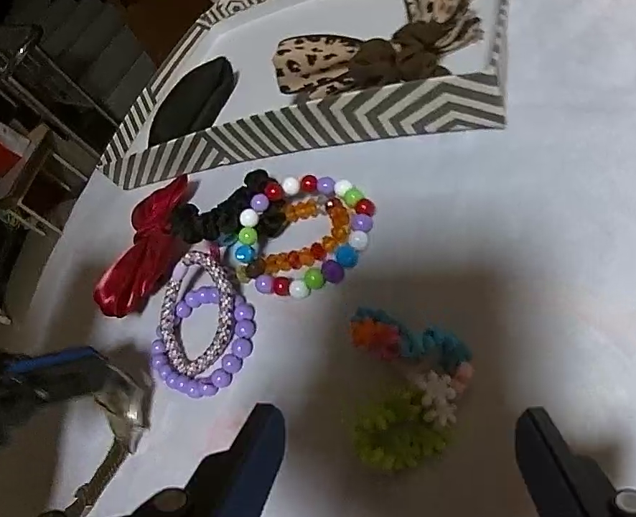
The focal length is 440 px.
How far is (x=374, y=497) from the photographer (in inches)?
5.74

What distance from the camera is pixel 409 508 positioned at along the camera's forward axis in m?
0.137

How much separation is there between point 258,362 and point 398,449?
83mm

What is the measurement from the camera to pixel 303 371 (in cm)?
18.8

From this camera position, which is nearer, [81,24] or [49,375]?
[49,375]

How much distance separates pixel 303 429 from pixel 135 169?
25.7 centimetres

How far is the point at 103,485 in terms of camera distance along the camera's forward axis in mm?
222

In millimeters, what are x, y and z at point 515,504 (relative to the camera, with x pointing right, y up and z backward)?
(64, -82, -120)

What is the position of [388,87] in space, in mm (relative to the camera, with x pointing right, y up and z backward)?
(31, 81, -194)

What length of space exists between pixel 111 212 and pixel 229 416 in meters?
0.254

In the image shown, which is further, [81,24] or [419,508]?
[81,24]

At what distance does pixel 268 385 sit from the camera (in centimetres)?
19.3

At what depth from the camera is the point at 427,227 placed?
0.191 metres

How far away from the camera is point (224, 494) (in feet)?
0.257

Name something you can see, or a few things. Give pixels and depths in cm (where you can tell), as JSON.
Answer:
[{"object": "green spiky hair tie", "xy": [398, 430]}, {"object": "leopard bow", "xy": [397, 59], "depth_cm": 21.0}, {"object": "watch", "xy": [123, 407], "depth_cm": 21.6}, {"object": "multicolour bead bracelet", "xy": [307, 236]}]

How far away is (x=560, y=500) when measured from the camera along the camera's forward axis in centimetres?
6.9

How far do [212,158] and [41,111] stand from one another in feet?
7.459

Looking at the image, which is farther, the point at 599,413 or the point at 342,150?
the point at 342,150
